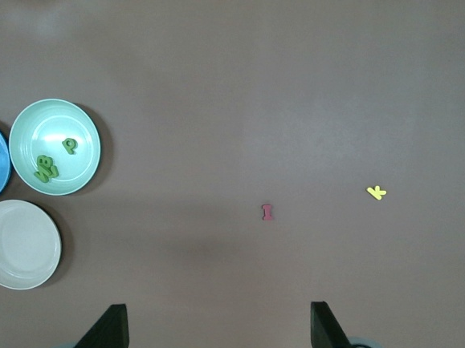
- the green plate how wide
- 19.5cm
